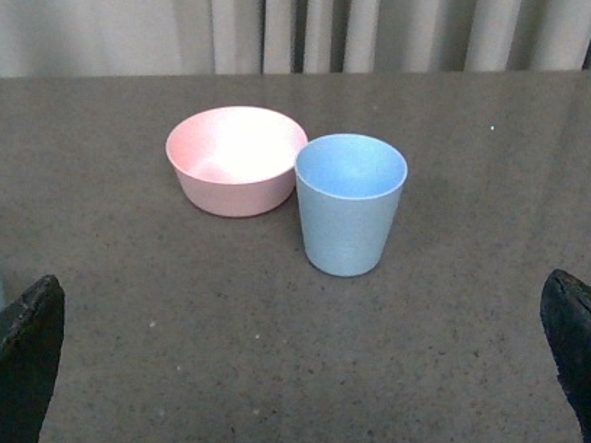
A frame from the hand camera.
[request] The pink bowl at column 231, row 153 on the left side of the tool? Write 1 for yes and 0 for no.
[reply] 1
[request] How far forward along the tool axis does the pink bowl sit relative to the gripper's fingertips? [inches]
[reply] 15.8 inches.
